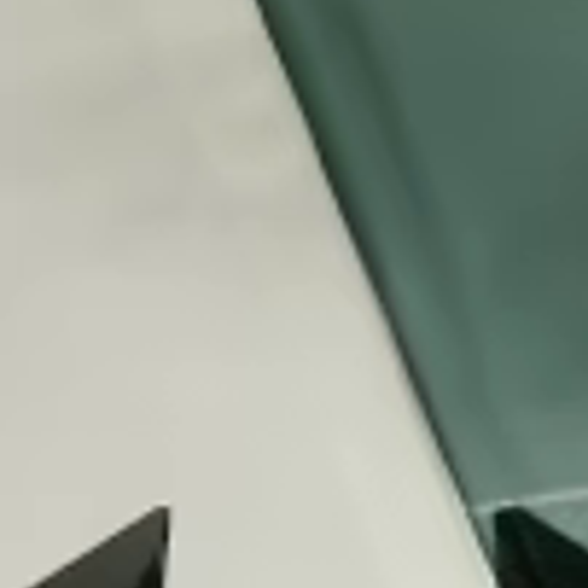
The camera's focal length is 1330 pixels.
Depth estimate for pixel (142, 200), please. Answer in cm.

22.6

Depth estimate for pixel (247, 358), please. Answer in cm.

22.7

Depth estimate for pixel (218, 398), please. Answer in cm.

23.5

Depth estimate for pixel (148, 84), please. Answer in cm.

21.6

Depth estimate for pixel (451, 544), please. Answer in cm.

21.8

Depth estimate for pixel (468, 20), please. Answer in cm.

18.0

